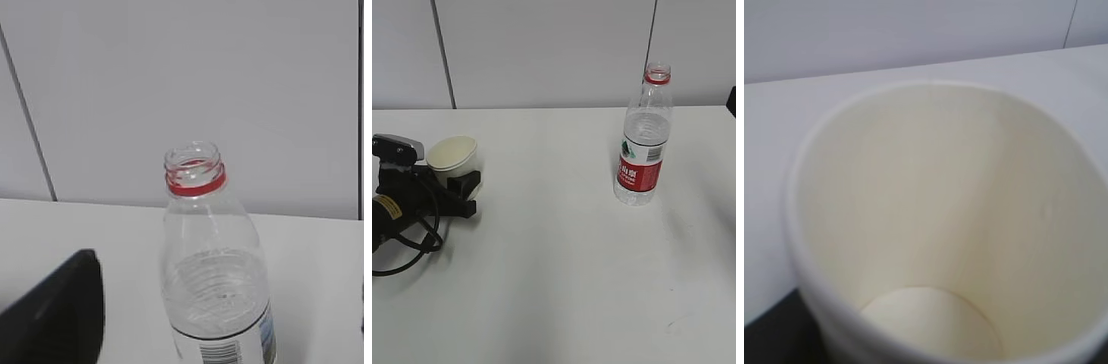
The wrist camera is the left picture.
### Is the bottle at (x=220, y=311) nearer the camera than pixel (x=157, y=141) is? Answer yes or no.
Yes

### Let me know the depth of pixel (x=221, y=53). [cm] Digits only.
51.5

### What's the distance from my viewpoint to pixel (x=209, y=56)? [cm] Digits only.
52.3

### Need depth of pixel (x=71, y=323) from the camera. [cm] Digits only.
10.0

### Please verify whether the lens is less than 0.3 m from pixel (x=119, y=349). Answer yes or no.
No

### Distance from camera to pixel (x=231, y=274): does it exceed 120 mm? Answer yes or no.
Yes

